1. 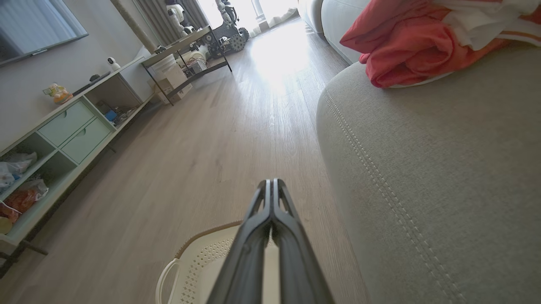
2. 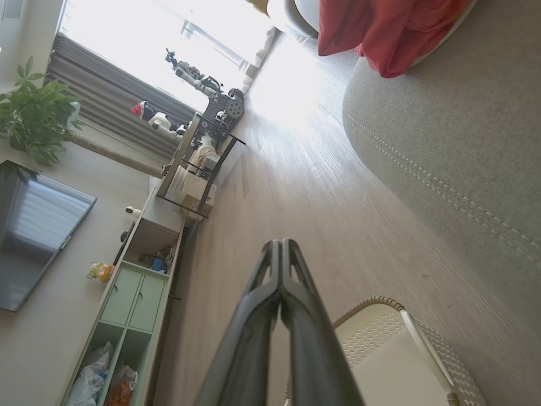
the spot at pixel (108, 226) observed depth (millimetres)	2476
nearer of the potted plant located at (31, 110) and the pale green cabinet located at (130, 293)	pale green cabinet
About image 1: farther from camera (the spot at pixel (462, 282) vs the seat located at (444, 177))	seat located at (444, 177)
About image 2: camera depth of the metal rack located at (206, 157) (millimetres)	2960
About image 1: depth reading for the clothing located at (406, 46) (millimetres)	217
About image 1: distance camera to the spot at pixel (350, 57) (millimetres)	1003
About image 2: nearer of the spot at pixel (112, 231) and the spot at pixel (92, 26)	spot at pixel (112, 231)
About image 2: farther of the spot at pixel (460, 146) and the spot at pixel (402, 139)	spot at pixel (402, 139)
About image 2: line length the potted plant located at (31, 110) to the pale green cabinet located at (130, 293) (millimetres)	2596
